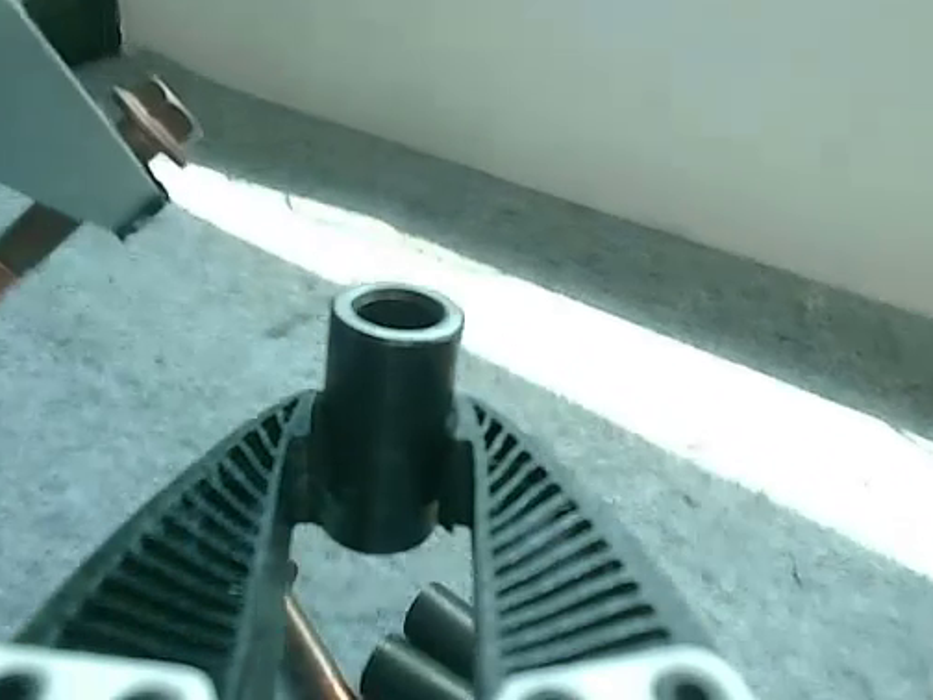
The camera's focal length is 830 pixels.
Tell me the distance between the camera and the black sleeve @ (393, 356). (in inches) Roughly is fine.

4 inches.

